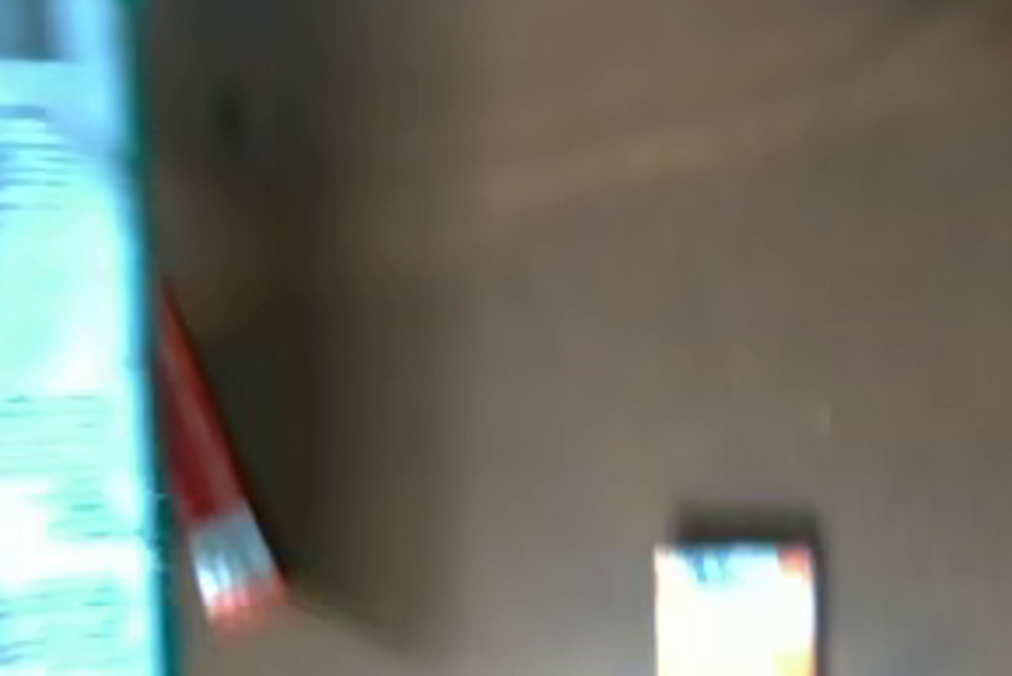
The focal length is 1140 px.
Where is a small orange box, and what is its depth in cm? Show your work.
Pixel: (733, 590)
Endpoints: (660, 674), (814, 674)
Size in pixels = 814 - 660 = 154 px
True size ≈ 5.0 cm
Distance = focal length * true size / size in pixels = 1140 * 5.0 / 154 = 37.0 cm
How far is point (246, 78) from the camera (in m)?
0.46
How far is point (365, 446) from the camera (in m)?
0.44
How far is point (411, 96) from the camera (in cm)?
44.2
